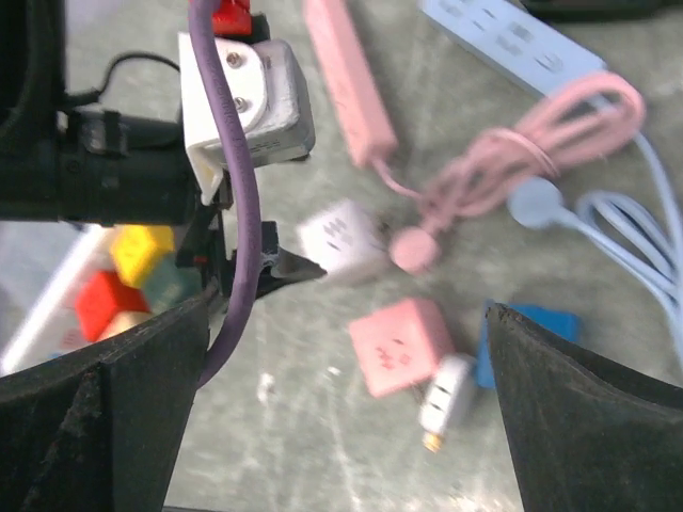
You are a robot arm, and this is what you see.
- If the small white charger @ (448,395) is the target, is a leftward correction in the camera view the wrong move?
A: no B: yes
- B
- Suppose the picture is shown in a mirror. Does the small white charger @ (448,395) then appear on the right?
A: no B: yes
- A
